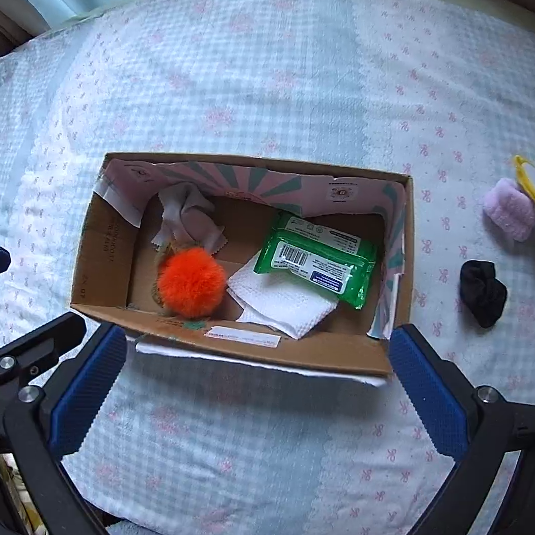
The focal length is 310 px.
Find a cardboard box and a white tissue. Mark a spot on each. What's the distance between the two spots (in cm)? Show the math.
Cardboard box: at (114, 274), depth ≈ 34.1 cm
White tissue: at (278, 299), depth ≈ 32.7 cm
Difference in the image plane ≈ 19.1 cm
Depth difference = 34.1 − 32.7 = 1.4 cm
Straight-line distance = √(difference in the image plane² + depth difference²) = √(19.1² + 1.4²) = 19.2 cm
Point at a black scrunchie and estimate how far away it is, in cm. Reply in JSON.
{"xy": [482, 293], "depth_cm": 25.5}
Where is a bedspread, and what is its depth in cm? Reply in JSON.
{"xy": [210, 454], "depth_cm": 30.8}
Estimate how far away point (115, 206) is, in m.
0.331
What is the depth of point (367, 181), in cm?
26.2
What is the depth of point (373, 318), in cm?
30.1
